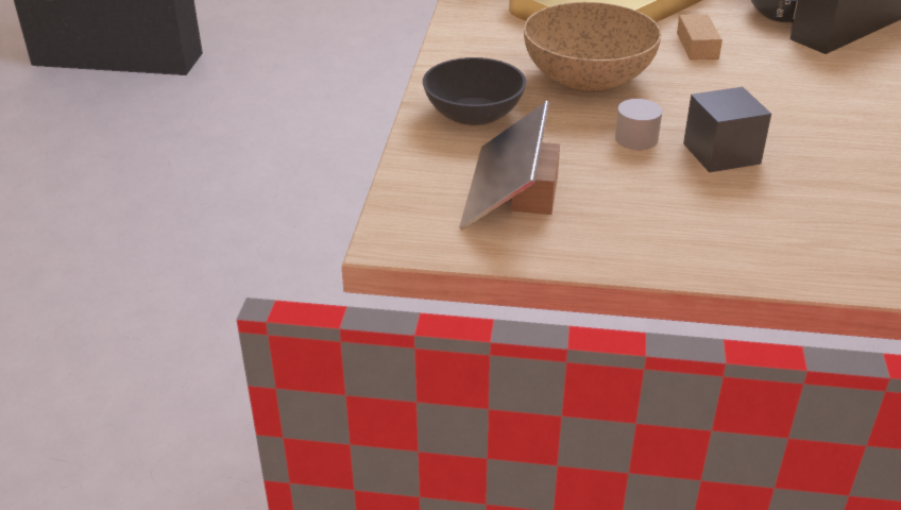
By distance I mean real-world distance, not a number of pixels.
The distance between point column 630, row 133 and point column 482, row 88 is 163 millimeters.
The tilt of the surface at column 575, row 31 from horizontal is 54 deg.
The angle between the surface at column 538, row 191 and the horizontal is 90 deg.
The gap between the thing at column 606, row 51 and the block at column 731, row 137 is 80 millimeters.
